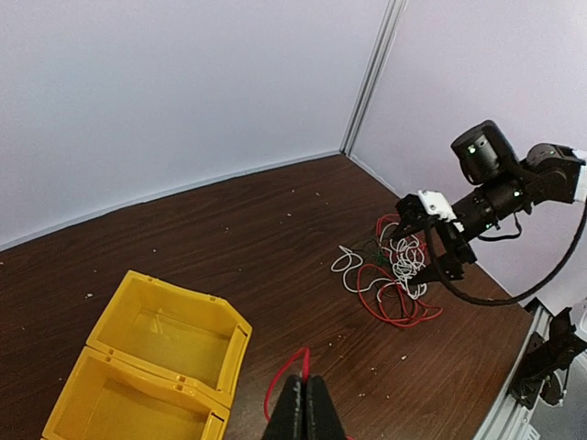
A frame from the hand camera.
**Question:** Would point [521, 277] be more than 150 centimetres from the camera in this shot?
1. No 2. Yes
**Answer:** 1

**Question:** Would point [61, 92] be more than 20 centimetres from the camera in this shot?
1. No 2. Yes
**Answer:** 2

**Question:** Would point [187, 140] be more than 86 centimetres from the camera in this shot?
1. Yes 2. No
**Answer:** 2

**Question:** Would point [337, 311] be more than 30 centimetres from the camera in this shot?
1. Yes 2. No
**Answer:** 1

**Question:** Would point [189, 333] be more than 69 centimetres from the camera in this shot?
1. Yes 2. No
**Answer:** 2

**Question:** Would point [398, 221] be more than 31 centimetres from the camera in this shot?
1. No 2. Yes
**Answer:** 2

